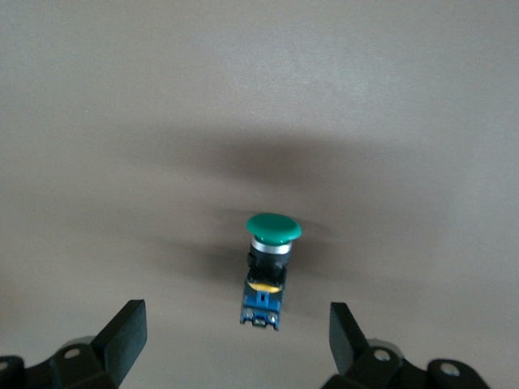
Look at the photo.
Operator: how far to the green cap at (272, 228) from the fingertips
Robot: About 6 cm
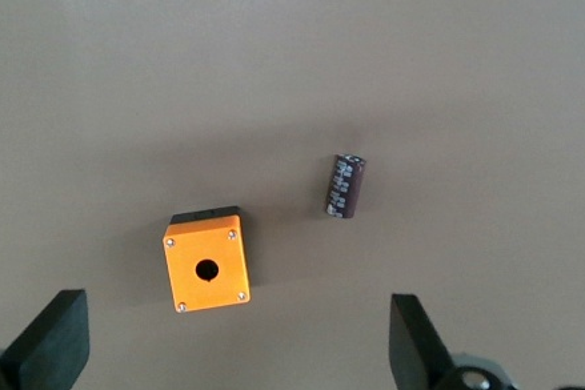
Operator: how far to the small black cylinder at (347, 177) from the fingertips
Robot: About 37 cm
